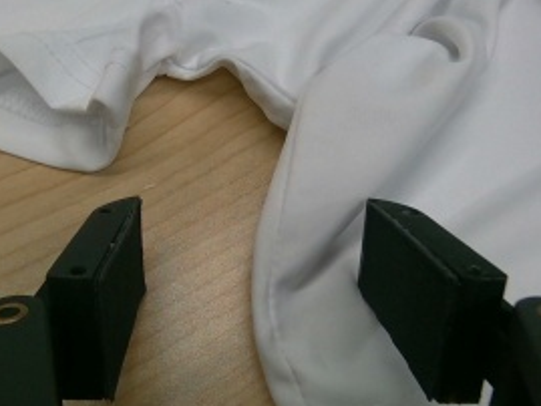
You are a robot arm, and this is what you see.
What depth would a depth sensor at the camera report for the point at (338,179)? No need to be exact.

The camera is 0.10 m from the point at (338,179).

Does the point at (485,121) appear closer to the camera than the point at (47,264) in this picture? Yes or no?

No

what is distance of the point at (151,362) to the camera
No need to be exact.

Roughly 0.10 m.

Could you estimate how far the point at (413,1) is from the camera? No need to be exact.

Maybe 0.17 m.

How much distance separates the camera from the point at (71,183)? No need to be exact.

0.12 m from the camera.

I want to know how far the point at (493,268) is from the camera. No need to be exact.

The depth is 0.07 m.

